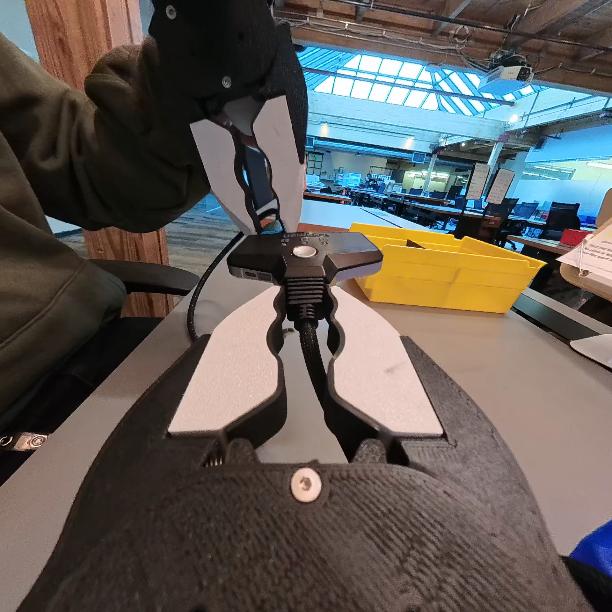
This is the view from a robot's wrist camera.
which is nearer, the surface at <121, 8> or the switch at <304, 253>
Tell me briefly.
The switch at <304, 253>, I think.

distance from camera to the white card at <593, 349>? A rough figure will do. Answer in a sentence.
It's 0.38 m away.

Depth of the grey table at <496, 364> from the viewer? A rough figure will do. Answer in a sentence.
It's roughly 0.32 m from the lens.

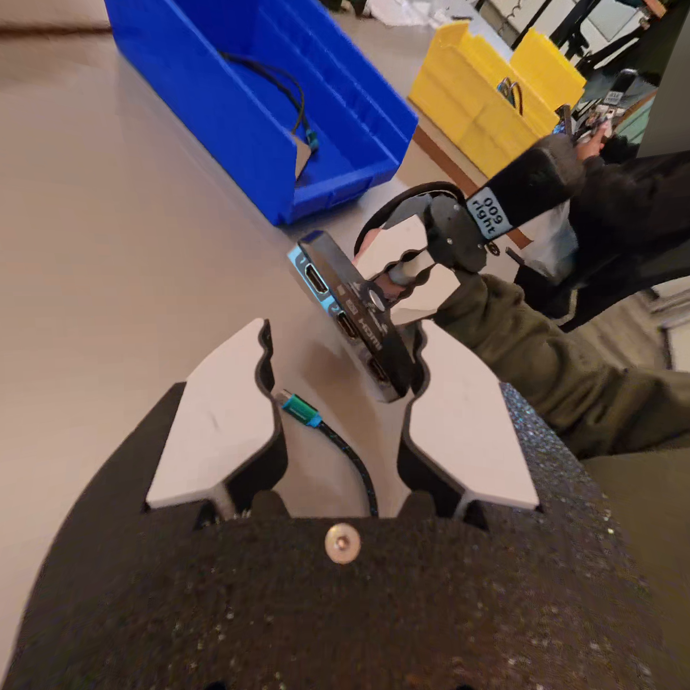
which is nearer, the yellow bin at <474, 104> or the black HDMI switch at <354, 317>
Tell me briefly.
The black HDMI switch, I think.

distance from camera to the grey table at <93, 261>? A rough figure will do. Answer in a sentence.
It's 0.23 m away.

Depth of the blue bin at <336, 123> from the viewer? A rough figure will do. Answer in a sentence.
It's roughly 0.40 m from the lens.

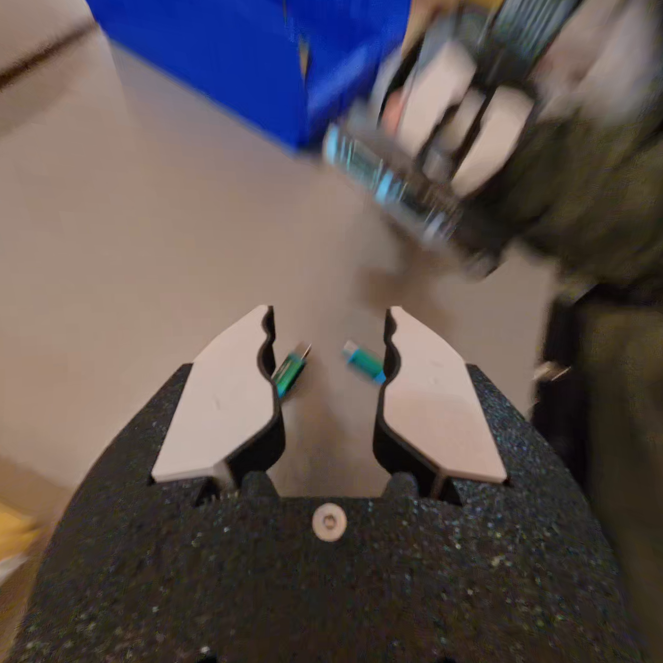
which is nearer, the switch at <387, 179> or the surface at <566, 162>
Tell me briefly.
The switch at <387, 179>, I think.

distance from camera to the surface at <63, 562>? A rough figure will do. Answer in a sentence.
It's 0.05 m away.

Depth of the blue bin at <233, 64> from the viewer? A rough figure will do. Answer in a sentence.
It's roughly 0.25 m from the lens.

